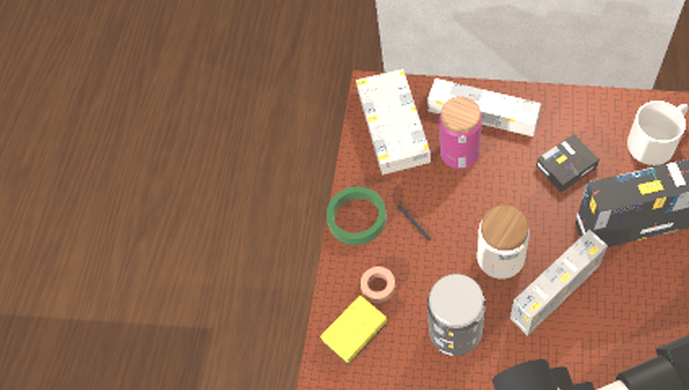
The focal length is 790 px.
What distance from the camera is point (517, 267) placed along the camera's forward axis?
4.036ft

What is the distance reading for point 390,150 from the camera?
1355mm

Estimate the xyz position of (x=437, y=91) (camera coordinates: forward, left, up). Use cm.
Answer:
(139.8, -16.6, 18.4)

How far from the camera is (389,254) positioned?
130.5cm

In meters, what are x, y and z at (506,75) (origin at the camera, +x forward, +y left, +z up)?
(1.942, -0.404, 0.300)

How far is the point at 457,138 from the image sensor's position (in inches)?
50.15

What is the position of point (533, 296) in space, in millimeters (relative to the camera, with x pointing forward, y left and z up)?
(1150, -279, -151)

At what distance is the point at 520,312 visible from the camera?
3.819 ft

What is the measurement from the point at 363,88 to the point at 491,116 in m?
0.236

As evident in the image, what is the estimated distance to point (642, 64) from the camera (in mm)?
1815

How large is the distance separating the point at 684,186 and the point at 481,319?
14.62 inches

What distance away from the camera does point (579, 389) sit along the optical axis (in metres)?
0.950

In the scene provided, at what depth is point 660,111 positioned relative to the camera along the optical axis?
1.312 meters

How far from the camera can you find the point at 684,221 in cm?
123.1
